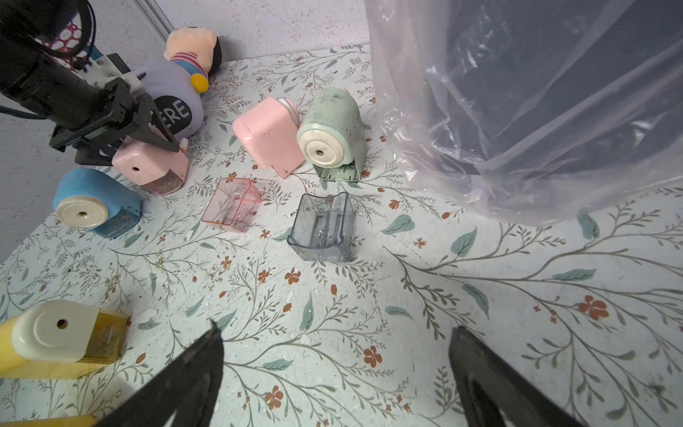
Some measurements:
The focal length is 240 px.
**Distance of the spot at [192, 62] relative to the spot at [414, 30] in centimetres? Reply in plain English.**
A straight line from the spot at [414, 30] to the spot at [192, 62] would be 54.3 cm long.

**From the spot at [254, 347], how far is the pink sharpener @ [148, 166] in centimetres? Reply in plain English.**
The spot at [254, 347] and the pink sharpener @ [148, 166] are 29.0 cm apart.

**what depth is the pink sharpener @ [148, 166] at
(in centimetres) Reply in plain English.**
The estimated depth of the pink sharpener @ [148, 166] from the camera is 34.4 cm.

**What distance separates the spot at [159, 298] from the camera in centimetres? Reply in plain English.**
The photo places the spot at [159, 298] at a depth of 28.7 cm.

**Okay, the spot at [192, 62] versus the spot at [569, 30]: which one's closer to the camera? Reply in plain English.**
For the spot at [192, 62] versus the spot at [569, 30], closer to the camera is the spot at [569, 30].

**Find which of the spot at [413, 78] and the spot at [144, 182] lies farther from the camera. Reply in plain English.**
Measured from the camera, the farther of the spot at [413, 78] and the spot at [144, 182] is the spot at [144, 182].

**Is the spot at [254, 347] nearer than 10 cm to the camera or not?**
no

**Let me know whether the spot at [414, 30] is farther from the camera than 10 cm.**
yes

